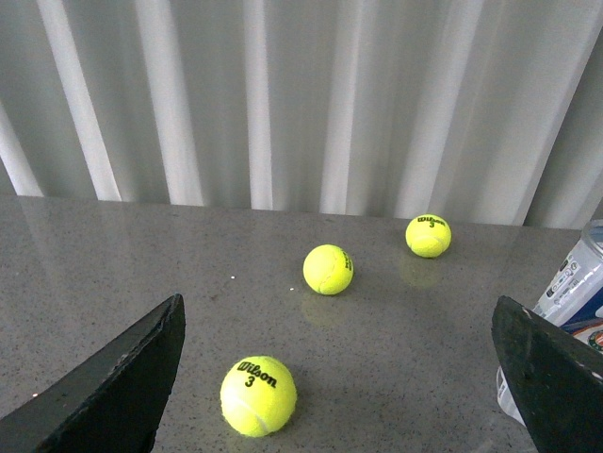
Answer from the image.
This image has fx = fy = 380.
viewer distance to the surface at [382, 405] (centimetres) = 37.6
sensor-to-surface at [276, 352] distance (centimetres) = 42.7
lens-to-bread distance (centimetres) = not visible
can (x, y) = [577, 288]
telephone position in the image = no telephone visible
